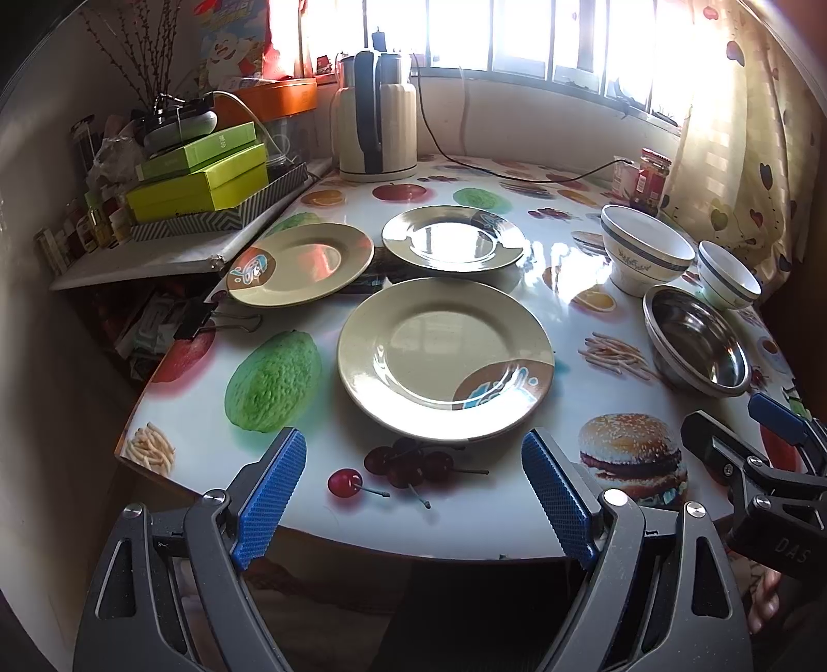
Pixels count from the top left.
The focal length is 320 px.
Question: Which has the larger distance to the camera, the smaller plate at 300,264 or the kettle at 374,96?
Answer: The kettle, it's more distant.

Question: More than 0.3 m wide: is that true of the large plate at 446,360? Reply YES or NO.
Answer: NO.

